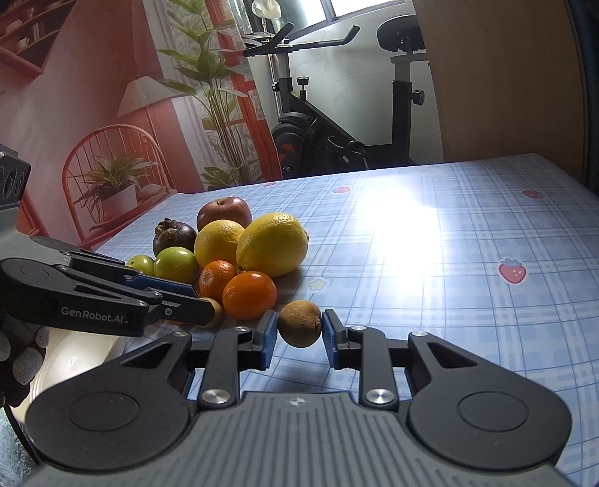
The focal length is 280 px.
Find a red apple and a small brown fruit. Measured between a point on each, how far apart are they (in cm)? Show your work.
Red apple: at (234, 208), depth ≈ 30.7 cm
Small brown fruit: at (300, 327), depth ≈ 13.6 cm
Gap across the image ≈ 11.0 cm
Depth gap = 30.7 - 13.6 = 17.1 cm
Distance = sqrt(gap across the image^2 + depth gap^2) = sqrt(11.0^2 + 17.1^2) = 20.3 cm
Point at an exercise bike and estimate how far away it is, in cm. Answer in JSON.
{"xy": [313, 146], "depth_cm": 118.0}
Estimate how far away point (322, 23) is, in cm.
115.7
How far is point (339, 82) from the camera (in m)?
1.218
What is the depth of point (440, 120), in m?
0.468
